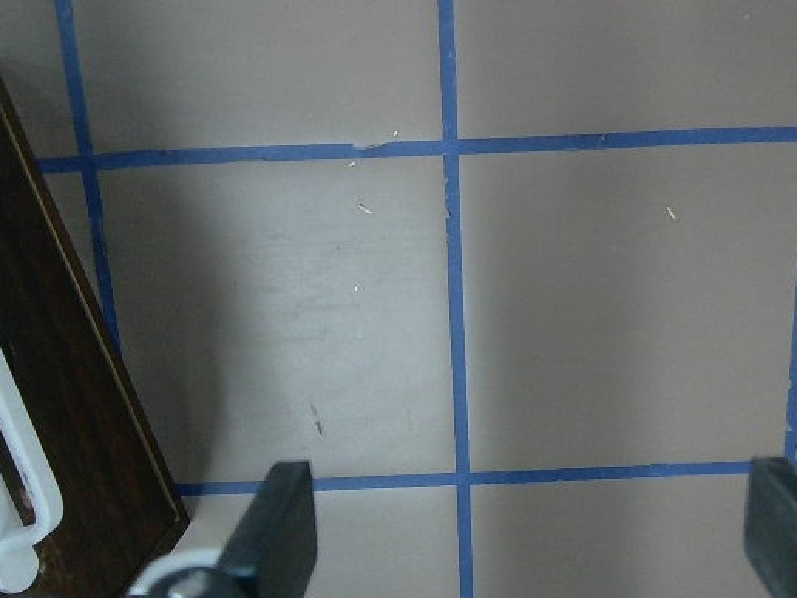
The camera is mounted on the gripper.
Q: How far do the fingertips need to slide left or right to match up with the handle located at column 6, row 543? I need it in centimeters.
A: Left: 24.2 centimeters
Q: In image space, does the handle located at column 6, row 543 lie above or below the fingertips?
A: Below
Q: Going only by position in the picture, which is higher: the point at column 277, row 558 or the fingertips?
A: The fingertips
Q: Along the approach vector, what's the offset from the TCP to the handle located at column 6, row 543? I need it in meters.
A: 0.162 meters
